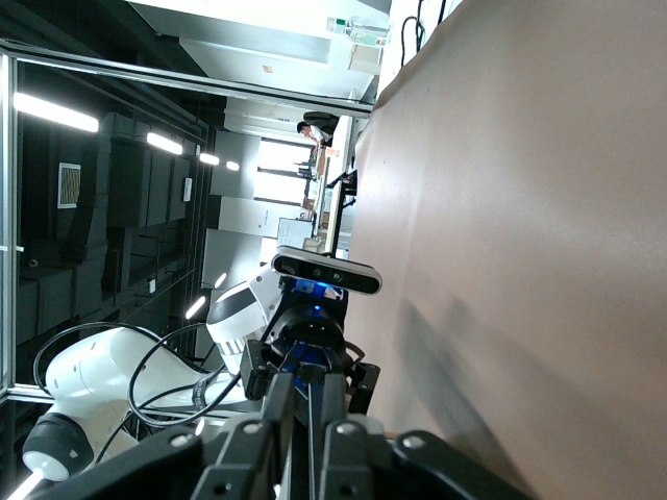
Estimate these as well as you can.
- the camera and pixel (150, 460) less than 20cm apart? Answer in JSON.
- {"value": true}
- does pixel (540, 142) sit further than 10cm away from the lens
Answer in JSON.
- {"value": true}
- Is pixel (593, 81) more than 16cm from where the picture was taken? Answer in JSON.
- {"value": true}
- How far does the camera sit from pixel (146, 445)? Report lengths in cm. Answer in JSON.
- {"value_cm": 11.0}
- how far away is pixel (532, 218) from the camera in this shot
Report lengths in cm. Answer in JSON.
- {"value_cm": 33.1}
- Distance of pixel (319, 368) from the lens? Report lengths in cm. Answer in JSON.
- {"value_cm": 30.9}
